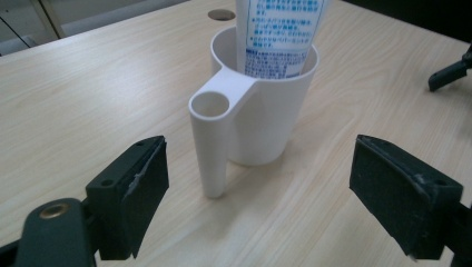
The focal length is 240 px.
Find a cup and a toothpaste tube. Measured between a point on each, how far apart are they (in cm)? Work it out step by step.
Cup: pixel (242, 136), depth ≈ 18.4 cm
Toothpaste tube: pixel (277, 23), depth ≈ 13.7 cm
Difference across the image ≈ 6.7 cm
Depth difference = 18.4 - 13.7 = 4.7 cm
Straight-line distance = √(difference across the image² + depth difference²) = √(6.7² + 4.7²) = 8.2 cm
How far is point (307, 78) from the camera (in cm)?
15.1
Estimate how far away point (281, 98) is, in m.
0.153
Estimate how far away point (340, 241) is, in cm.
18.2
